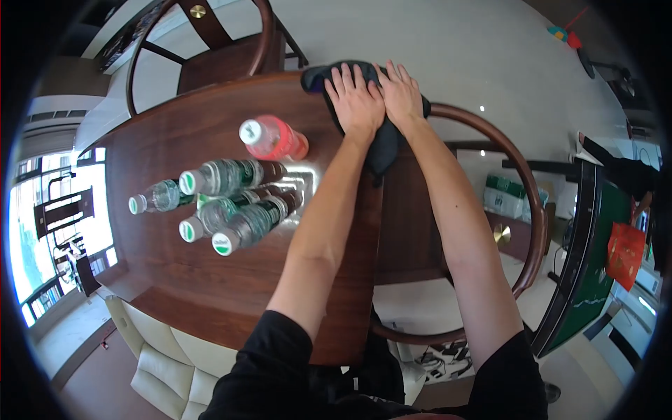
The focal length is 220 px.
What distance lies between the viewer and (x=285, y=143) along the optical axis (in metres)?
0.279

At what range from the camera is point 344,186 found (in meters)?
0.316

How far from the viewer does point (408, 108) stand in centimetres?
34.0

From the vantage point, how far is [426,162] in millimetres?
299

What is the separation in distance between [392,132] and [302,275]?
0.330 meters

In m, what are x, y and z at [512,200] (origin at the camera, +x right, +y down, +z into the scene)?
(0.864, -0.110, 0.829)

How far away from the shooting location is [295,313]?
0.739 ft

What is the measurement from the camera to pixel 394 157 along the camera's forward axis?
17.02 inches

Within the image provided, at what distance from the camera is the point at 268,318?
0.222 meters

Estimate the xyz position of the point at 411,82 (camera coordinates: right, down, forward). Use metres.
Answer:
(0.144, -0.284, 0.353)

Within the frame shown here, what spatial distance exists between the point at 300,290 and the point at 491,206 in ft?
4.068

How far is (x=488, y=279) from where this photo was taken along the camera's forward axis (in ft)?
0.633

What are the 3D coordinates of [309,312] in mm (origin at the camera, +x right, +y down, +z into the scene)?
(-36, 104, 232)

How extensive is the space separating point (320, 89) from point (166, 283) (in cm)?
83.9

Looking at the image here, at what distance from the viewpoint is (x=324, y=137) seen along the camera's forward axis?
42.4 cm
